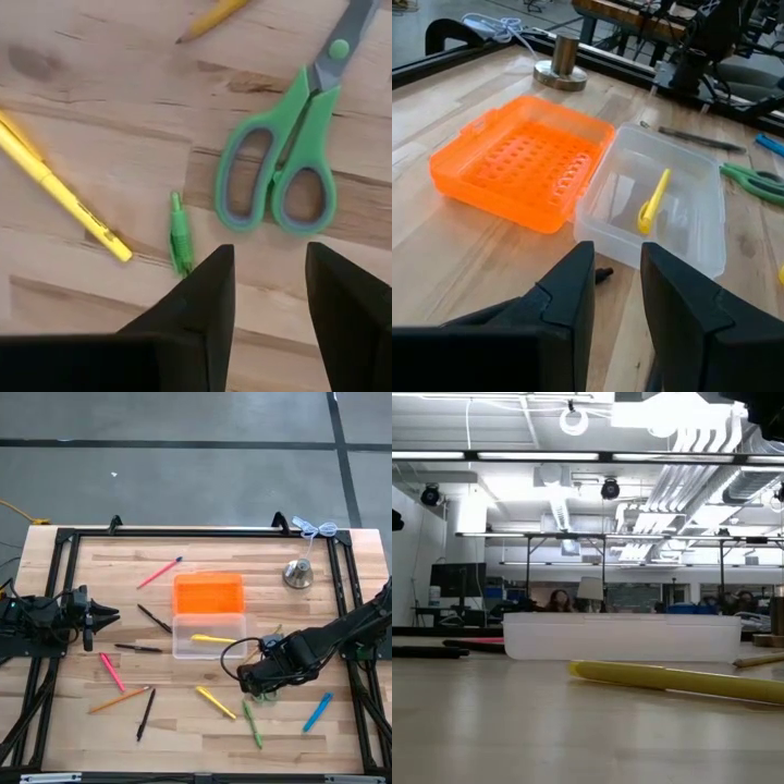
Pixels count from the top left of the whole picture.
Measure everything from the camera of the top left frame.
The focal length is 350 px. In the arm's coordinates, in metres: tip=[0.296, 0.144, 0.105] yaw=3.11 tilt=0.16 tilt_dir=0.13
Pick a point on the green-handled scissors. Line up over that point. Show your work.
Green-handled scissors: pixel (285, 163)
Spot straight below the gripper: (282, 163)
Offset right in the image ≈ 0.002 m
Offset up in the image ≈ -0.001 m
Image right, in the arm's axes = (cos(yaw), sin(yaw)) = (cos(3.11), sin(3.11)) = (-1.000, 0.032)
Image up, in the arm's axes = (-sin(yaw), cos(yaw)) = (-0.032, -1.000)
Move = offset right × image right + offset up × image up = 0.002 × (-1.000, 0.032) + (-0.001) × (-0.032, -1.000) = (-0.002, 0.001) m
New position = tip + move = (0.296, 0.144) + (-0.002, 0.001) = (0.294, 0.145) m
Distance to move = √((-0.002)² + 0.001²) = 0.002 m
Lined up before moving (within 0.02 m)? 0.002 < 0.02, so yes
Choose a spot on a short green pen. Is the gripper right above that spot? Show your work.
Short green pen: pixel (179, 233)
Spot straight below the gripper: (282, 163)
Offset right in the image ≈ -0.063 m
Offset up in the image ≈ -0.049 m
Image right, in the arm's axes = (cos(yaw), sin(yaw)) = (cos(3.11), sin(3.11)) = (-1.000, 0.032)
Image up, in the arm's axes = (-sin(yaw), cos(yaw)) = (-0.032, -1.000)
Move = offset right × image right + offset up × image up = -0.063 × (-1.000, 0.032) + (-0.049) × (-0.032, -1.000) = (0.065, 0.047) m
New position = tip + move = (0.296, 0.144) + (0.065, 0.047) = (0.361, 0.191) m
Distance to move = √(0.065² + 0.047²) = 0.080 m
Lined up (within 0.02 m)? 0.080 ≥ 0.02, so no
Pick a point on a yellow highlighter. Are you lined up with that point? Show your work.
Yellow highlighter: pixel (45, 179)
Spot straight below the gripper: (282, 163)
Offset right in the image ≈ -0.150 m
Offset up in the image ≈ -0.016 m
Image right, in the arm's axes = (cos(yaw), sin(yaw)) = (cos(3.11), sin(3.11)) = (-1.000, 0.032)
Image up, in the arm's axes = (-sin(yaw), cos(yaw)) = (-0.032, -1.000)
Move = offset right × image right + offset up × image up = -0.150 × (-1.000, 0.032) + (-0.016) × (-0.032, -1.000) = (0.151, 0.011) m
New position = tip + move = (0.296, 0.144) + (0.151, 0.011) = (0.447, 0.155) m
Distance to move = √(0.151² + 0.011²) = 0.151 m
Lined up (within 0.02 m)? 0.151 ≥ 0.02, so no
